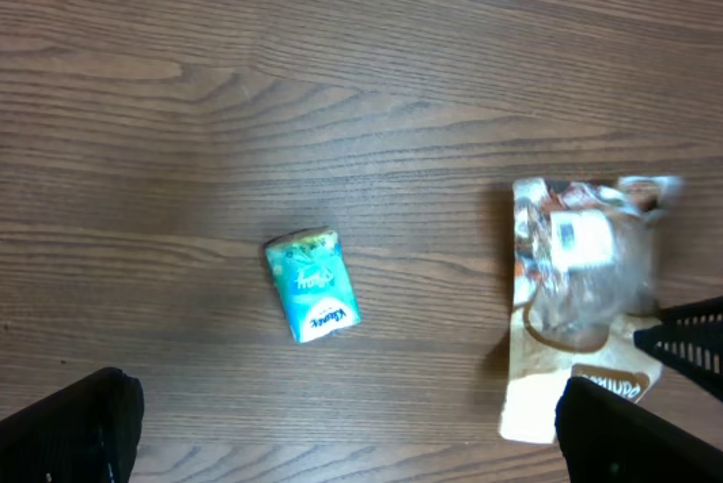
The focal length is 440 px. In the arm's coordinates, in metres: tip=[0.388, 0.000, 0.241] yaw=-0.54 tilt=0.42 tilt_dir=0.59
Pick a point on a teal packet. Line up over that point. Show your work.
Teal packet: at (306, 260)
Going straight down, the gripper lands at: (286, 265)
Gap right in the picture ≈ 0.014 m
Gap up in the picture ≈ 0.004 m
Picture right, in the arm's axes = (cos(yaw), sin(yaw)) = (cos(-0.54), sin(-0.54)) = (0.858, -0.514)
Picture up, in the arm's axes = (-sin(yaw), cos(yaw)) = (0.514, 0.858)
Move = gap right · picture right + gap up · picture up = 0.014 · (0.858, -0.514) + 0.004 · (0.514, 0.858) = (0.014, -0.004) m
Goal = tip + move = (0.388, 0.000) + (0.014, -0.004) = (0.402, -0.004) m
Length of the move = √(0.014² + (-0.004)²) = 0.015 m
Lined up already (within 0.02 m)? 0.015 < 0.02, so yes
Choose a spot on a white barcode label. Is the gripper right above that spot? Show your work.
White barcode label: at (583, 245)
Going straight down, the gripper lands at: (286, 265)
Gap right in the picture ≈ 0.229 m
Gap up in the picture ≈ 0.014 m
Picture right, in the arm's axes = (cos(yaw), sin(yaw)) = (cos(-0.54), sin(-0.54)) = (0.858, -0.514)
Picture up, in the arm's axes = (-sin(yaw), cos(yaw)) = (0.514, 0.858)
Move = gap right · picture right + gap up · picture up = 0.229 · (0.858, -0.514) + 0.014 · (0.514, 0.858) = (0.204, -0.106) m
Goal = tip + move = (0.388, 0.000) + (0.204, -0.106) = (0.592, -0.106) m
Length of the move = √(0.204² + (-0.106)²) = 0.230 m
Lined up (within 0.02 m)? 0.230 ≥ 0.02, so no
